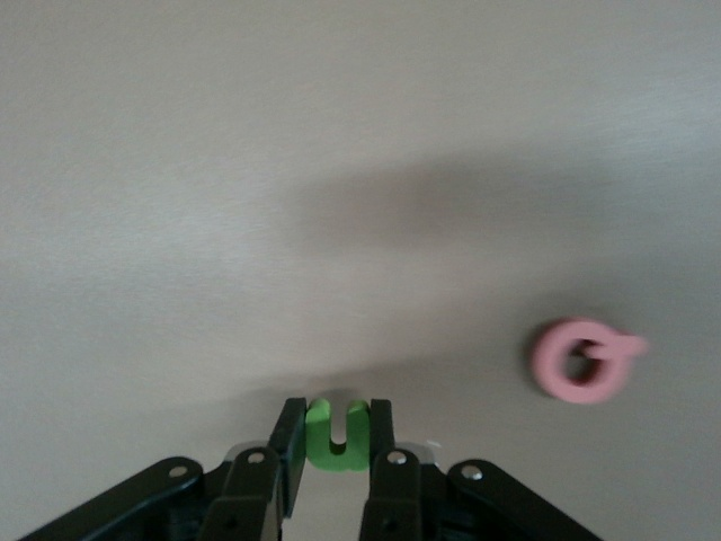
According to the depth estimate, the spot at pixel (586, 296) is seventeen centimetres from the camera.
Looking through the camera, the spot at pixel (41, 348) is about eighteen centimetres away.
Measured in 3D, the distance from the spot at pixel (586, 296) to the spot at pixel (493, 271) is four centimetres.
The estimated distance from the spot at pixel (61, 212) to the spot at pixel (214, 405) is ten centimetres.
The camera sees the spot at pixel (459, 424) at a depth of eighteen centimetres.
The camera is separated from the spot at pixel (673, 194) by sixteen centimetres.
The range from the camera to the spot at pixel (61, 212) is seventeen centimetres.
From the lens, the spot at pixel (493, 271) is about seventeen centimetres away.
